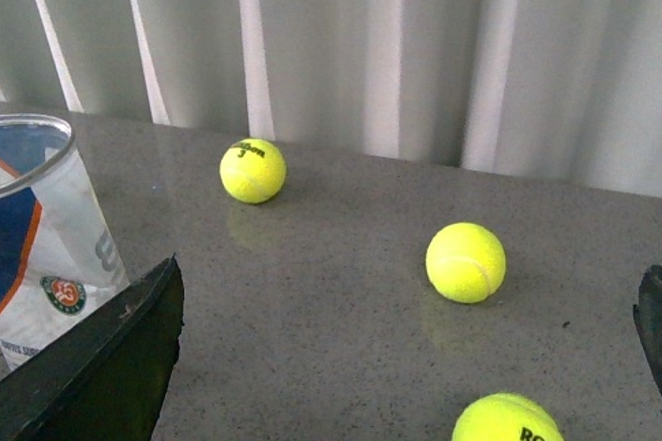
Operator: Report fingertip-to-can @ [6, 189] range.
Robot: 0.237m
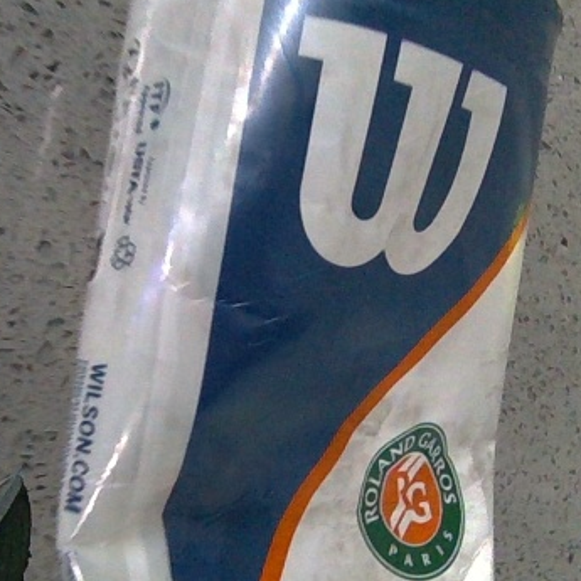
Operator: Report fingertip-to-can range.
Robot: 0.006m
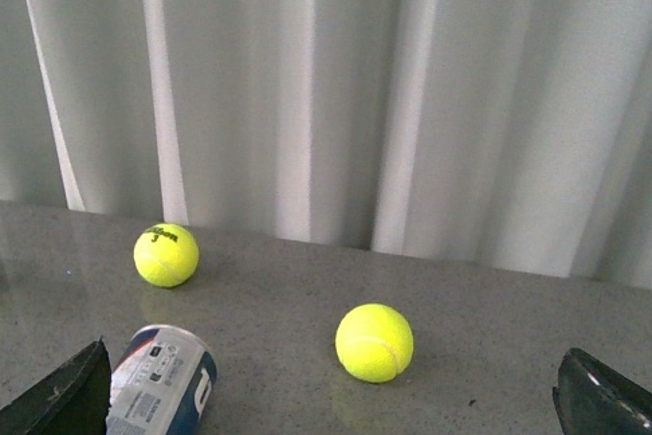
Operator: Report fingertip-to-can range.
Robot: 0.305m
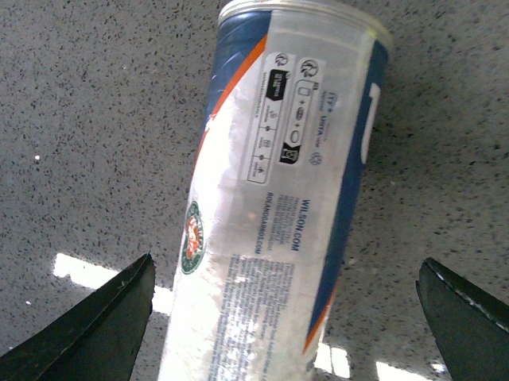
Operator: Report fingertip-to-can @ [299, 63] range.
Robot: 0.069m
